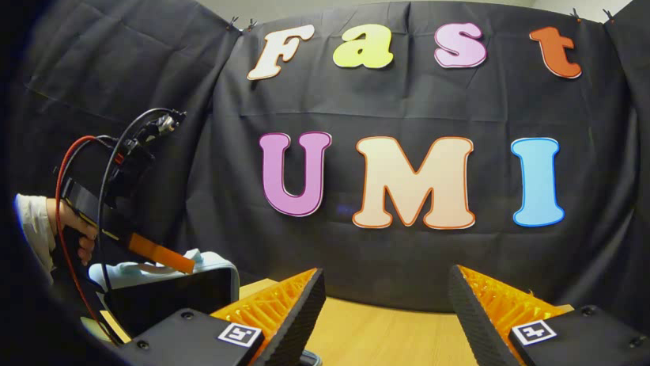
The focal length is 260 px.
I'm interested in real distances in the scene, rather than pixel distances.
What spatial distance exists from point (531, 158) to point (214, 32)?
1609mm

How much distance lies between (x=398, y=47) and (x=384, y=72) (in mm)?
140

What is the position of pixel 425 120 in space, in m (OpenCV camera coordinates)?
(0.315, -0.224, 0.732)

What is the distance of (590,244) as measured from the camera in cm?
44.9

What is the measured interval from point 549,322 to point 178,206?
1.220 m

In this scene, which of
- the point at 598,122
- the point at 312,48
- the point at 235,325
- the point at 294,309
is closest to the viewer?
the point at 235,325

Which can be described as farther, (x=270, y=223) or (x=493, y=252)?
(x=270, y=223)

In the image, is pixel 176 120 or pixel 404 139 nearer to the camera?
pixel 404 139

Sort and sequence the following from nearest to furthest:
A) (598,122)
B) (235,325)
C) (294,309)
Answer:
(235,325) → (294,309) → (598,122)

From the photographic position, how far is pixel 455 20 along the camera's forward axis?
722 millimetres

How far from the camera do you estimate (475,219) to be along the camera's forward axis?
0.637 m

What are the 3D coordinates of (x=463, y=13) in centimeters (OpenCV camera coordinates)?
(52.7, -80.1, 70.6)

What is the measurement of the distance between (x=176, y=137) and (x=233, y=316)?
1.124 meters

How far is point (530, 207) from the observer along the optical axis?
22.14 inches

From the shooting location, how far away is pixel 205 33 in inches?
40.23

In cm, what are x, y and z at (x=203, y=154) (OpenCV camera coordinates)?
(-57.3, -12.7, 107.3)

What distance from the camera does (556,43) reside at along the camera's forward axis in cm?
51.1

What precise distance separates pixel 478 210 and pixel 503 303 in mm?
659

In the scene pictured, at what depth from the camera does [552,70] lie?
533 millimetres

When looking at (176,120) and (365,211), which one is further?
(176,120)

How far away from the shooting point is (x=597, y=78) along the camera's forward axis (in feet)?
1.384

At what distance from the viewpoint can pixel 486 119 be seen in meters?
0.655

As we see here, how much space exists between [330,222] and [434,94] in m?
0.595
